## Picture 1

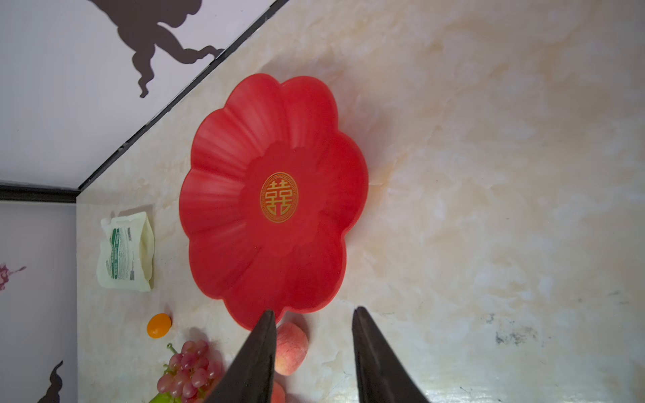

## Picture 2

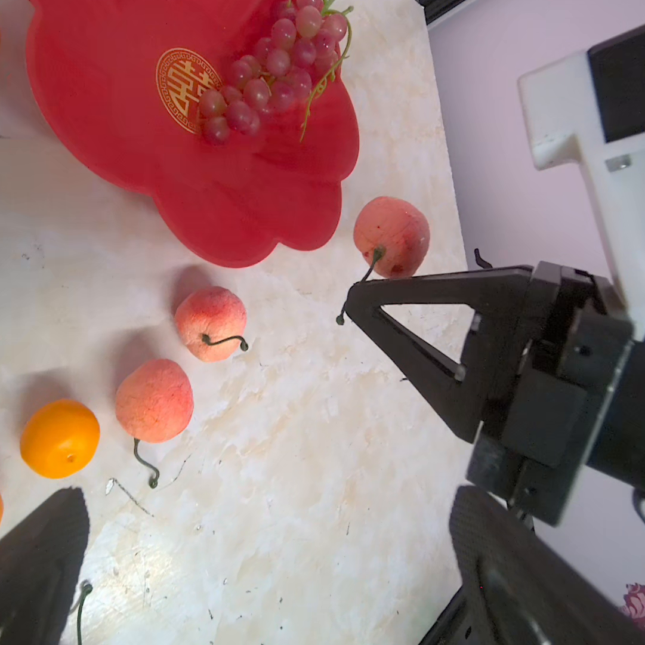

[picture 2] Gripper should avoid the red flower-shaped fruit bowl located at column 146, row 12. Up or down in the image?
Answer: down
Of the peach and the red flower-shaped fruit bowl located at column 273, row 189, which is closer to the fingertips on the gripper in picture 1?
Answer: the peach
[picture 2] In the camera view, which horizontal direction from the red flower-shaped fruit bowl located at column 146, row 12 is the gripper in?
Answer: right
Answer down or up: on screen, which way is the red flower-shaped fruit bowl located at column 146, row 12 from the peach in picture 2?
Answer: up
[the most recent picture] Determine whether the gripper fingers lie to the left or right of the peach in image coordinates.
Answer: right
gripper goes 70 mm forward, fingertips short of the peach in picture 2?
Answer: yes
